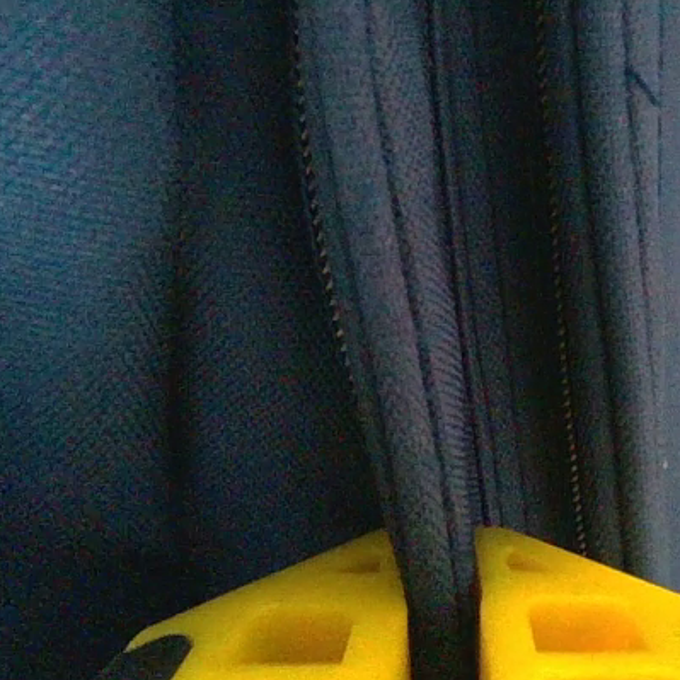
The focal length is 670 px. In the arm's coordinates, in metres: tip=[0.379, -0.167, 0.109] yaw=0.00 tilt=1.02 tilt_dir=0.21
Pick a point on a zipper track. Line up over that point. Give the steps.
Zipper track: pixel (333, 302)
Spot straight below the gripper: (370, 533)
Offset right in the image ≈ -0.018 m
Offset up in the image ≈ 0.041 m
Image right, in the arm's axes = (cos(yaw), sin(yaw)) = (cos(0.00), sin(0.00)) = (1.000, 0.000)
Image up, in the arm's axes = (-sin(yaw), cos(yaw)) = (0.000, 1.000)
Move = offset right × image right + offset up × image up = -0.018 × (1.000, 0.000) + 0.041 × (0.000, 1.000) = (-0.018, 0.041) m
New position = tip + move = (0.379, -0.167) + (-0.018, 0.041) = (0.361, -0.126) m
Distance to move = √((-0.018)² + 0.041²) = 0.045 m
Lined up already (within 0.02 m)? 0.045 ≥ 0.02, so no
